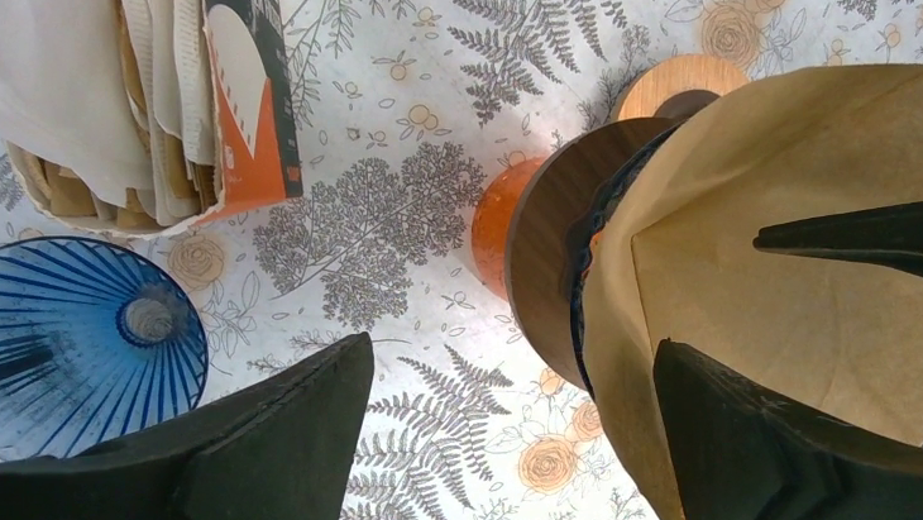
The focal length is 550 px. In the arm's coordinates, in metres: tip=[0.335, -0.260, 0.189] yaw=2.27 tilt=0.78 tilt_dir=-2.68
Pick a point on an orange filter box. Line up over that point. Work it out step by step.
Orange filter box: pixel (175, 92)
Going straight down, the gripper lands at: (449, 282)
Offset right in the picture ~ -0.094 m
Offset up in the picture ~ 0.074 m
Picture right, in the arm's axes = (cos(yaw), sin(yaw)) = (cos(2.27), sin(2.27)) = (-0.644, 0.765)
Picture up, in the arm's axes = (-sin(yaw), cos(yaw)) = (-0.765, -0.644)
Move = offset right * picture right + offset up * picture up = -0.094 * (-0.644, 0.765) + 0.074 * (-0.765, -0.644) = (0.004, -0.120) m
New position = tip + move = (0.335, -0.260) + (0.004, -0.120) = (0.339, -0.380) m
Distance to move = sqrt(0.004**2 + (-0.120)**2) = 0.120 m
Lined up already (within 0.02 m)? 0.120 >= 0.02, so no
